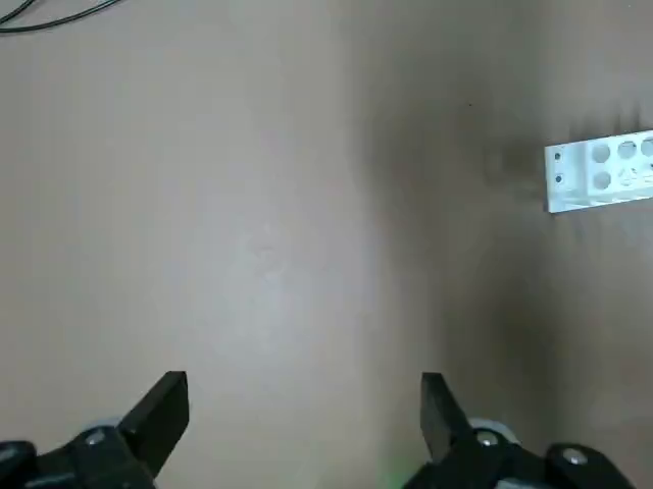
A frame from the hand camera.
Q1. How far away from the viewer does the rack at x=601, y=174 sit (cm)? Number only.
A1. 51.1

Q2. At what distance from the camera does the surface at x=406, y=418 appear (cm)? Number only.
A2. 67.1

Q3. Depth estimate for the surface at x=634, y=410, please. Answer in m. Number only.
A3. 0.670

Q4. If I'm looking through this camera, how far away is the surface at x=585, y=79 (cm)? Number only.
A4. 57.0

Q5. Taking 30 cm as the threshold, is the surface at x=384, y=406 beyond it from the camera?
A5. yes

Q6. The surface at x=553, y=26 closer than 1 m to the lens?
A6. yes

